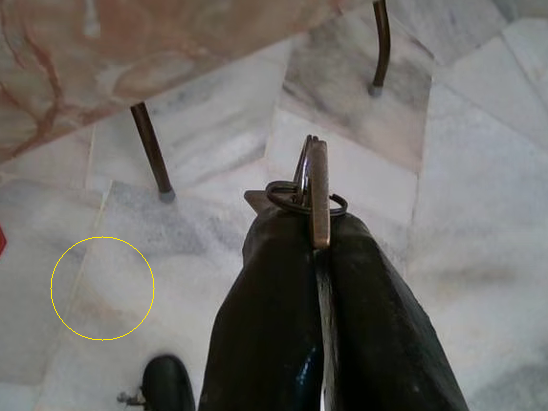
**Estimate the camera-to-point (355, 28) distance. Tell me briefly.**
About 84.9 centimeters.

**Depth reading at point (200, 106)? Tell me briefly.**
74.0 centimeters.

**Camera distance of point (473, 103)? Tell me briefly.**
79.8 centimeters or so.

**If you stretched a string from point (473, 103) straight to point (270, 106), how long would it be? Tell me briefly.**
Approximately 43.3 centimeters.

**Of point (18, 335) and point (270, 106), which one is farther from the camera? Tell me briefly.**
Point (270, 106), it's more distant.

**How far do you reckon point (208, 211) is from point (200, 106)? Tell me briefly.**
Looks like 20.8 centimeters.

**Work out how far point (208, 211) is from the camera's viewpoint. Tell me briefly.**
Depth: 69.5 centimeters.

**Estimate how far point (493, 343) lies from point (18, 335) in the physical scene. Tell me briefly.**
Estimated: 81.1 centimeters.

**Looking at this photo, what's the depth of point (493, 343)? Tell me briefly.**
It's roughly 71.0 centimeters from the lens.

